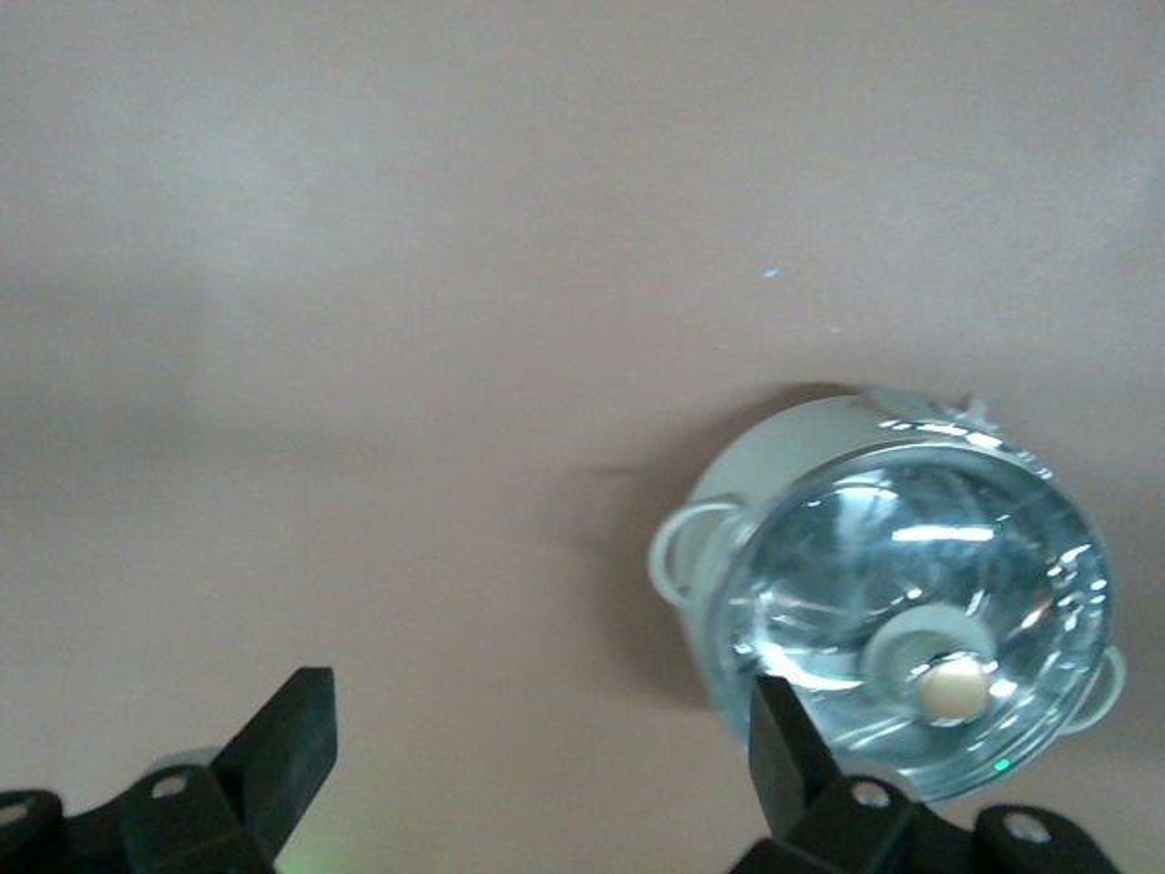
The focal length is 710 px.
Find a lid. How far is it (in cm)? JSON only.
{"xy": [923, 587], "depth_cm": 49.3}
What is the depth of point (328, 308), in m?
0.501
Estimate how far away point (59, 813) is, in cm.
10.0
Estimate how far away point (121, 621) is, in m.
0.558
